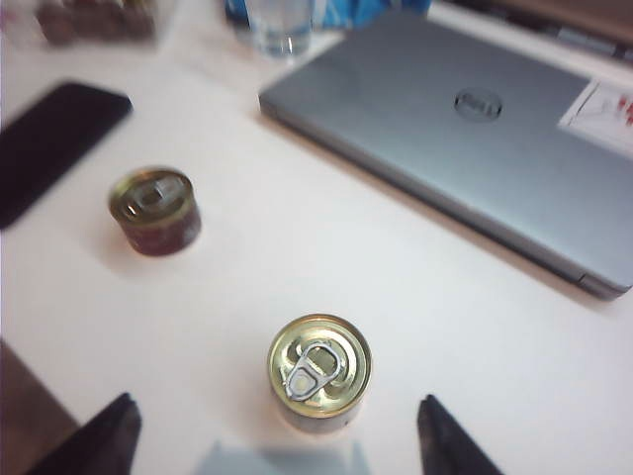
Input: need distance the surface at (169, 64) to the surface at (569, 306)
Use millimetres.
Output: 422 mm
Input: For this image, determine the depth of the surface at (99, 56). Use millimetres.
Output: 469 mm
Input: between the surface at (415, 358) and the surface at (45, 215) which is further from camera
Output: the surface at (45, 215)
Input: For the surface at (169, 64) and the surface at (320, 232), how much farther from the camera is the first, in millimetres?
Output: 131 mm
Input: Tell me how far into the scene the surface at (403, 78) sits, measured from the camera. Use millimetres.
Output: 419 mm
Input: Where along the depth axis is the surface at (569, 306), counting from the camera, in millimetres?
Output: 299 mm
